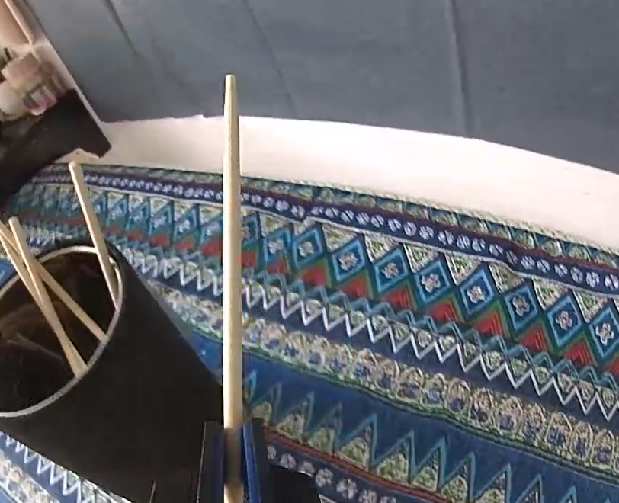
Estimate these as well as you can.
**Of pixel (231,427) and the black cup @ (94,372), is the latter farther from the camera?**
yes

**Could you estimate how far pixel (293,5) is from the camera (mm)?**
416 millimetres or so.

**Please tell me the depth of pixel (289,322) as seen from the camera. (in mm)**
Looks like 362 millimetres.

